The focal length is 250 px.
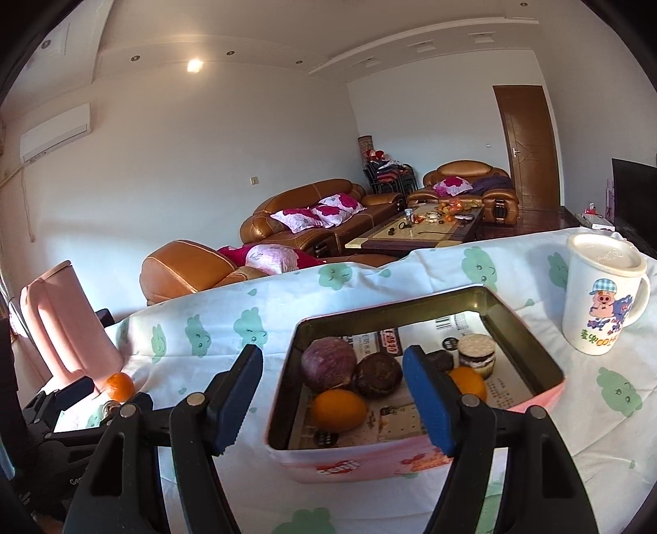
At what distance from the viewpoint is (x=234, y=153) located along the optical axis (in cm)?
244.3

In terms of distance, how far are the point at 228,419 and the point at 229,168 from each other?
2914mm

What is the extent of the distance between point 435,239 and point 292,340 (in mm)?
1440

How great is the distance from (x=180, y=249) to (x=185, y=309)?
1.080 meters

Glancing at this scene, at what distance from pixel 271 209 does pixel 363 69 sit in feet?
10.520

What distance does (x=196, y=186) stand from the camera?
2169mm

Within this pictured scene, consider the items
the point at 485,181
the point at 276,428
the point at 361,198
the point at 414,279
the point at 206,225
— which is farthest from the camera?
the point at 361,198

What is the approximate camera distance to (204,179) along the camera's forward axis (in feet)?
7.308

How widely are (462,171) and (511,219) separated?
113.3 centimetres

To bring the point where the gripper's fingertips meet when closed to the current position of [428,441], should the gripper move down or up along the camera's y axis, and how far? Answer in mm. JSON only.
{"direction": "down", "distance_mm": 49}

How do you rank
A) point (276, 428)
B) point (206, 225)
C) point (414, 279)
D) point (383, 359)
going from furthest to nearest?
point (206, 225) > point (414, 279) > point (383, 359) > point (276, 428)

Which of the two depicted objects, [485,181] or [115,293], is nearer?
[115,293]

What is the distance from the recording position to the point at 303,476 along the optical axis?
0.425ft

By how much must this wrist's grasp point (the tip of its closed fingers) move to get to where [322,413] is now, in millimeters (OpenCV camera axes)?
(-7, 57, 35)

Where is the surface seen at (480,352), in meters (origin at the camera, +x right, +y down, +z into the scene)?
(0.118, 0.055, 0.169)

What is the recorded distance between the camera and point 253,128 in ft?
8.446

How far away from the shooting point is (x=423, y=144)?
11.906ft

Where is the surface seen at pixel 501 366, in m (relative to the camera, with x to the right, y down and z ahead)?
(0.151, 0.074, 0.178)

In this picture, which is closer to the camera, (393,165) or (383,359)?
(383,359)

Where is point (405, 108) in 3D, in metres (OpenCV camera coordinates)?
(1.288, -3.030, 3.465)

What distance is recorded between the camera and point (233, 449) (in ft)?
0.557

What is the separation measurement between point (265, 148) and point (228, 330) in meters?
3.081

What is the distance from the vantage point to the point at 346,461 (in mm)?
117

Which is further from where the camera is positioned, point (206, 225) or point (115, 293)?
point (206, 225)

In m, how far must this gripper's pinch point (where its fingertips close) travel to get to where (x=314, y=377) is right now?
0.074

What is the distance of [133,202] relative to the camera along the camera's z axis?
1677 mm

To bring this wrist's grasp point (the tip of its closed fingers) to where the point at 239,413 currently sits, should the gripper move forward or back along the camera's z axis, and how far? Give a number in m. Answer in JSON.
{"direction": "back", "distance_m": 0.054}
